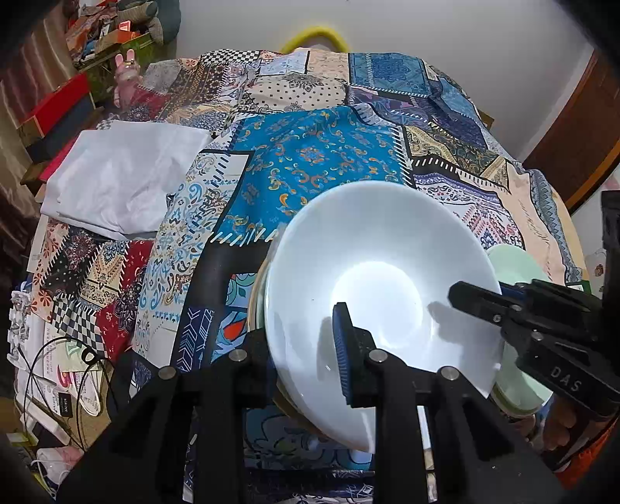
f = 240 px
| pixel of the patchwork cloth | 310,155 |
| the spot at pixel 246,256 depth from viewpoint (cm) | 19.4 |
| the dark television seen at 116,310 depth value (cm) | no dark television in view |
